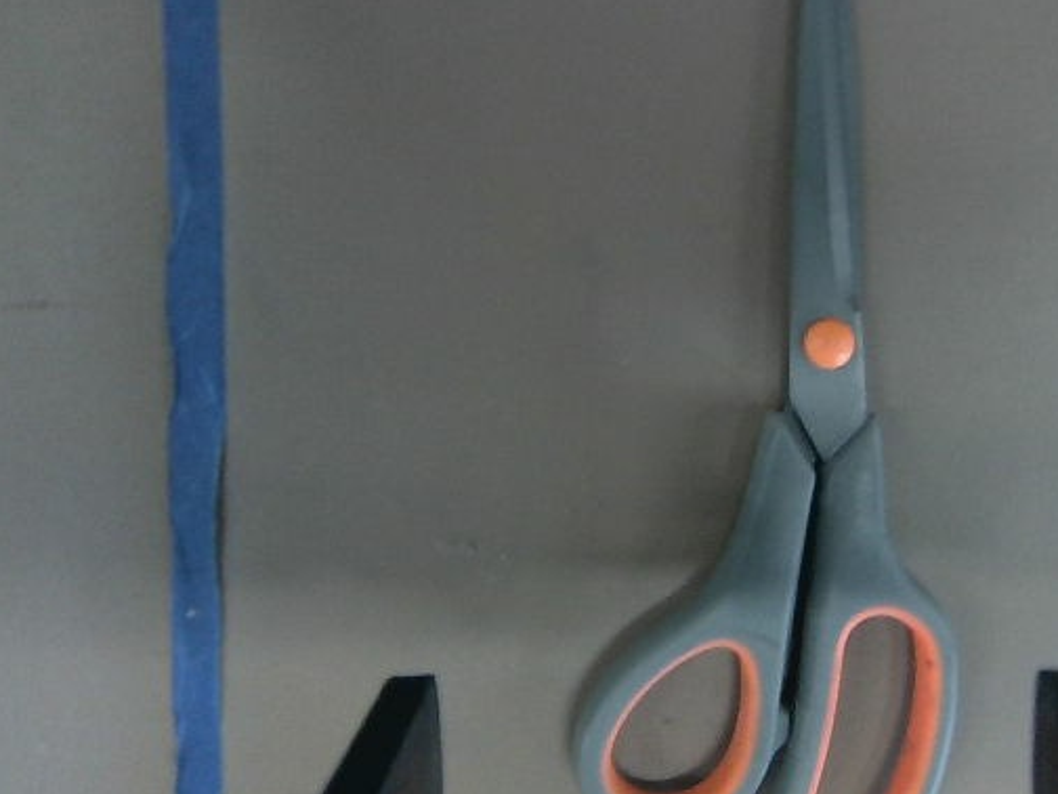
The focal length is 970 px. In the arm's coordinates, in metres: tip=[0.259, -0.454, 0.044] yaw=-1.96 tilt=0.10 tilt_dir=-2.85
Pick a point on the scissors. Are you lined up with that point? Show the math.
Scissors: pixel (817, 532)
Where the gripper would land: (702, 593)
Gap right in the image ≈ 0.025 m
Gap up in the image ≈ 0.011 m
Image right, in the arm's axes = (cos(yaw), sin(yaw)) = (cos(-1.96), sin(-1.96)) = (-0.379, -0.925)
Image up, in the arm's axes = (-sin(yaw), cos(yaw)) = (0.925, -0.379)
Move = gap right × image right + gap up × image up = 0.025 × (-0.379, -0.925) + 0.011 × (0.925, -0.379) = (0.001, -0.027) m
Goal = tip + move = (0.259, -0.454) + (0.001, -0.027) = (0.260, -0.481) m
Distance to move = √(0.001² + (-0.027)²) = 0.027 m
Lined up (within 0.02 m)? 0.027 ≥ 0.02, so no
